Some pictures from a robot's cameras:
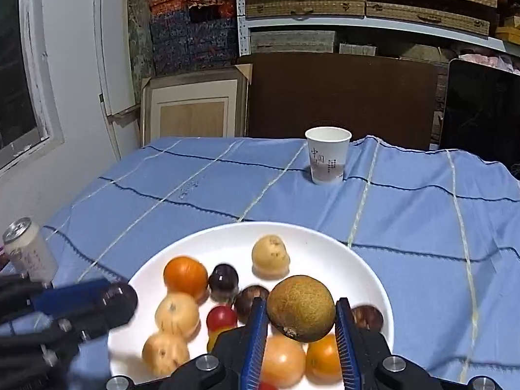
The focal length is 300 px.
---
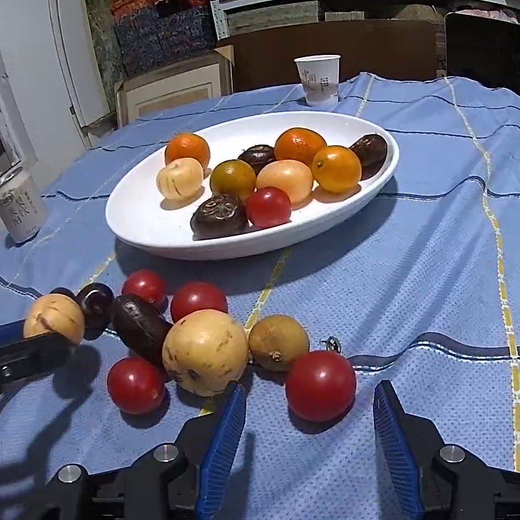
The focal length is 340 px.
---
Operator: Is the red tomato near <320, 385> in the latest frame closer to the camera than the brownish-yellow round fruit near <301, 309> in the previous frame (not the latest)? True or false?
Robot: false
